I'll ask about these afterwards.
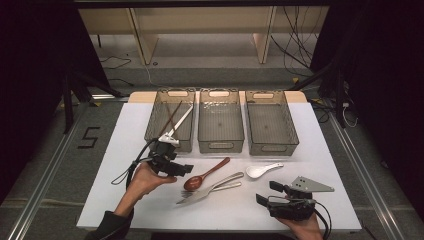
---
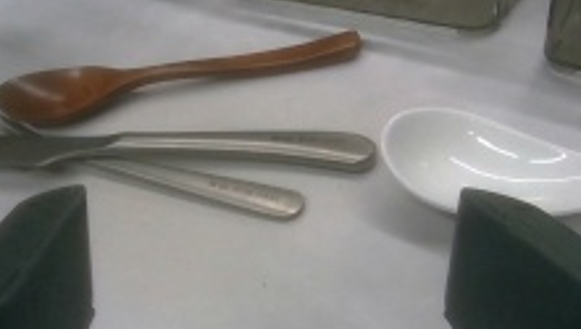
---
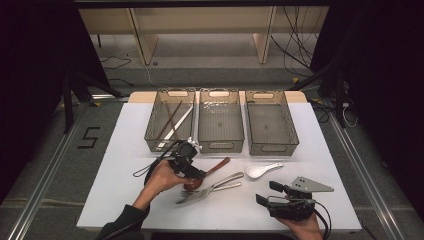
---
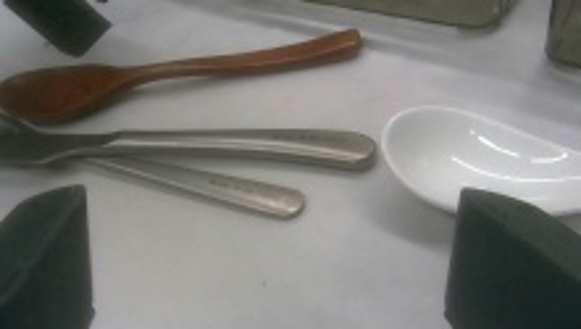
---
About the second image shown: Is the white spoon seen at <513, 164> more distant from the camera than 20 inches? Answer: nope
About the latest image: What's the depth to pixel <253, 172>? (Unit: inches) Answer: 8.8
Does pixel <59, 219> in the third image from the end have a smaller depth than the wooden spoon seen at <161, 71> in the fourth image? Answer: yep
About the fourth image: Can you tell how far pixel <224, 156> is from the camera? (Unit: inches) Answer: 9.1
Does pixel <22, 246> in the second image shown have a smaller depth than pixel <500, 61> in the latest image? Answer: yep
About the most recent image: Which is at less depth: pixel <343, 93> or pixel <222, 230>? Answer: pixel <222, 230>
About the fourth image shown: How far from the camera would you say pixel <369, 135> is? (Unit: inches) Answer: 9.0
